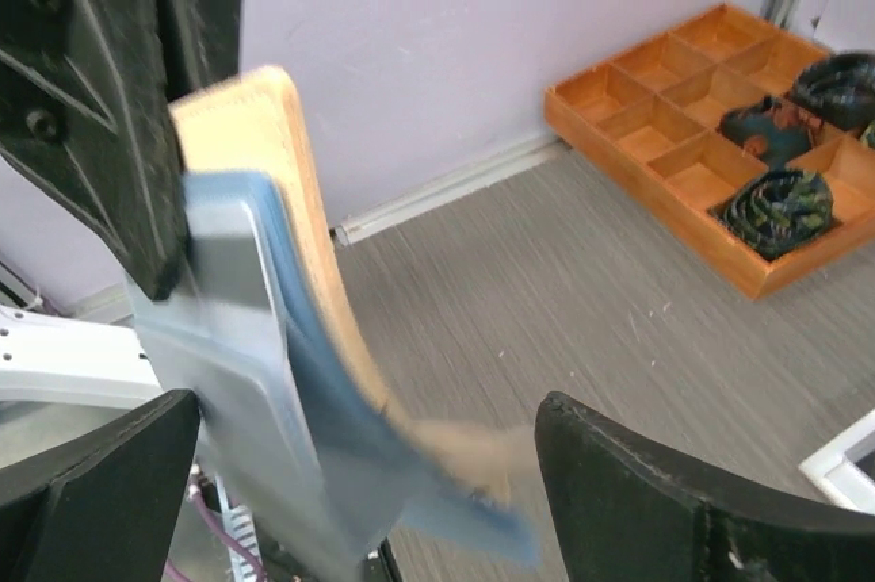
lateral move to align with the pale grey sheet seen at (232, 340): 2.4 cm to the left
